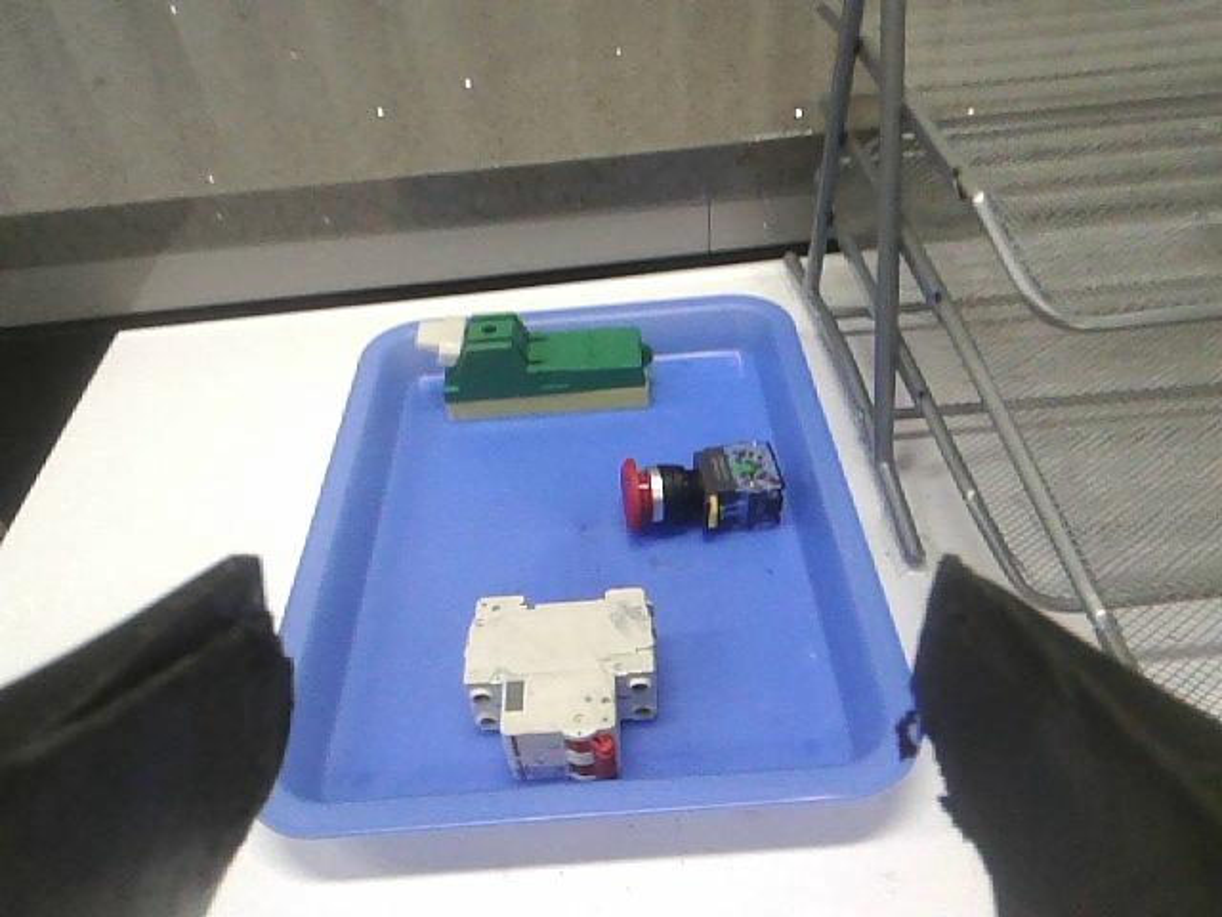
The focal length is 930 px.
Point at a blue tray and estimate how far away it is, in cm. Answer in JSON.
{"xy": [783, 669], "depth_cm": 40.2}
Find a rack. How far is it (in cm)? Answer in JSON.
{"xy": [1037, 167], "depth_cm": 40.8}
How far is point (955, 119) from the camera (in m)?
0.448
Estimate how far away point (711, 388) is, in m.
0.550
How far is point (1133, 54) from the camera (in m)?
0.487
